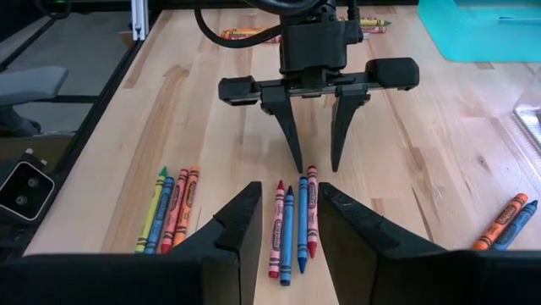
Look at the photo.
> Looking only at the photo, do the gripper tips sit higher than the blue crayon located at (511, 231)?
Yes.
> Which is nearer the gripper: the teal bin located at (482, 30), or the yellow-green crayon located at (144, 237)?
The yellow-green crayon.
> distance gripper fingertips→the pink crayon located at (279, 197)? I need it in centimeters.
15.6 centimetres.
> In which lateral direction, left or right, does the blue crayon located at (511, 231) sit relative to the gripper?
Right.
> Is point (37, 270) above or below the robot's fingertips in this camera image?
Below.
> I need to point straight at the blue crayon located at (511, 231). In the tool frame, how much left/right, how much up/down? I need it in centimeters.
Right: 20.1 centimetres and down: 9.3 centimetres.
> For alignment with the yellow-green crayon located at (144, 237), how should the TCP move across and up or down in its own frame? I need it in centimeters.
Left: 12.1 centimetres and down: 10.1 centimetres.
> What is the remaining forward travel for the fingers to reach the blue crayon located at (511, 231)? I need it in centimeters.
10.0 centimetres.
